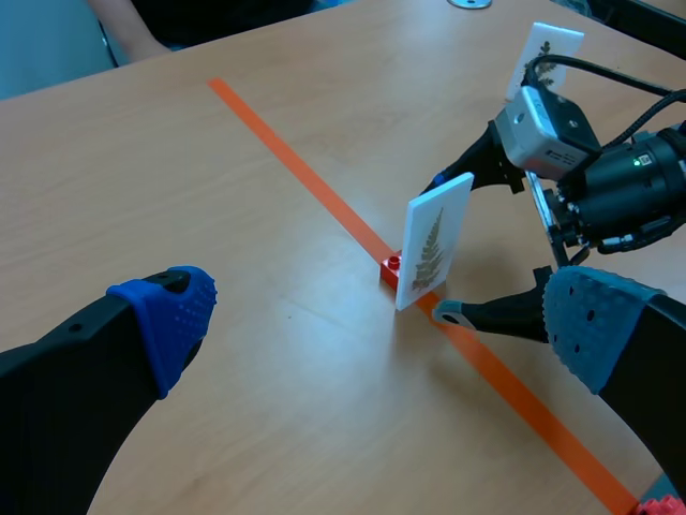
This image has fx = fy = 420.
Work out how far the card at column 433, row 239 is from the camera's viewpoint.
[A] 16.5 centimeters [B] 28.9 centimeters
[B] 28.9 centimeters
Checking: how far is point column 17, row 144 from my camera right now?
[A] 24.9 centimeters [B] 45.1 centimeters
[B] 45.1 centimeters
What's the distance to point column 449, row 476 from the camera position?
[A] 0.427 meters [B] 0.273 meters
[B] 0.273 meters
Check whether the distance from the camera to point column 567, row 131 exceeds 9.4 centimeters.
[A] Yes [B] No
[A] Yes
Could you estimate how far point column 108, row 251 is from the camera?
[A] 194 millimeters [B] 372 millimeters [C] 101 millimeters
[B] 372 millimeters
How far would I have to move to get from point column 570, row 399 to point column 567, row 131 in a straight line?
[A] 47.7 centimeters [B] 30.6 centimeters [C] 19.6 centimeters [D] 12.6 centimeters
[C] 19.6 centimeters
